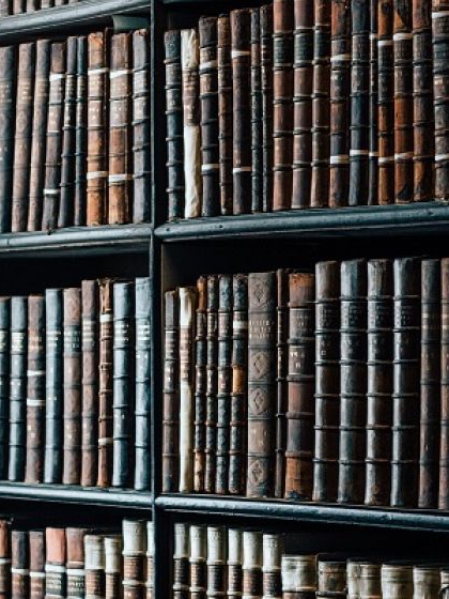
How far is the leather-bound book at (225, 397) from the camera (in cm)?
242.4
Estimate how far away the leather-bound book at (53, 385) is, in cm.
266.2
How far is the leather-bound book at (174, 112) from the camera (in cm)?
250.8
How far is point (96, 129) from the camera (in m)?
2.61
